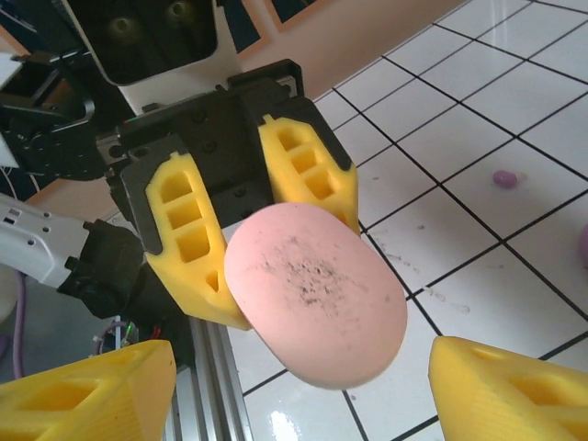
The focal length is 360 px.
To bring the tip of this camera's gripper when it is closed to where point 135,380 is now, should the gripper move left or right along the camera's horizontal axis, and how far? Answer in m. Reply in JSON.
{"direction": "left", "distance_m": 0.034}

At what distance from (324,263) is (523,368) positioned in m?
0.050

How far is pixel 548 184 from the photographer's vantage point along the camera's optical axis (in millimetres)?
357

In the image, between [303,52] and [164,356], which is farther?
[303,52]

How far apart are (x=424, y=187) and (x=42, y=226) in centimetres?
40.8

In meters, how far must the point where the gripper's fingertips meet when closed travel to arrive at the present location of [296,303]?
0.014

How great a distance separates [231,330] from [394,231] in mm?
218

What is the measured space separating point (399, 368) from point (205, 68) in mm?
287

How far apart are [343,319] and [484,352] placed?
0.032 m

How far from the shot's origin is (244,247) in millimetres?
108

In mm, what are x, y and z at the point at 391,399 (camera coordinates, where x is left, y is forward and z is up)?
(-84, 307, -149)

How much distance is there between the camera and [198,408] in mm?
383

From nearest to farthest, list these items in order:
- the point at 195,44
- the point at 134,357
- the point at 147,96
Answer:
the point at 134,357
the point at 195,44
the point at 147,96

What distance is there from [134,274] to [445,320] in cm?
32.5

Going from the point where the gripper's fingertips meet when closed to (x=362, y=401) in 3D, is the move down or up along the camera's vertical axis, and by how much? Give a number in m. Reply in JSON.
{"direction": "down", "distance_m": 0.121}

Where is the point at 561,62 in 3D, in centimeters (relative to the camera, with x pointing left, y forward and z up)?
(-32.9, 44.1, 19.9)

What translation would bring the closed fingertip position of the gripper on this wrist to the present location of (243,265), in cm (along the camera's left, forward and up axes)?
(1.7, 1.2, 2.3)

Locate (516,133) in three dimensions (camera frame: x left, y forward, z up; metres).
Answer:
(-0.254, 0.409, 0.103)

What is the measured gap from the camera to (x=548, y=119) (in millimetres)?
401

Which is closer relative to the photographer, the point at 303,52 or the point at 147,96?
the point at 147,96

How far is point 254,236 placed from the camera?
109 mm

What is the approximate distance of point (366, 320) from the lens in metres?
0.092

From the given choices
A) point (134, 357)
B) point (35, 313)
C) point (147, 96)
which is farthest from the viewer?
point (35, 313)

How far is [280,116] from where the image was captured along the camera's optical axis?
143mm

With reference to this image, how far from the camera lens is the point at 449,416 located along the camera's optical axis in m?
0.083

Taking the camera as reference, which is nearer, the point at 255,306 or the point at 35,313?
the point at 255,306

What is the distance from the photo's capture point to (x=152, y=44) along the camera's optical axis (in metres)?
0.114
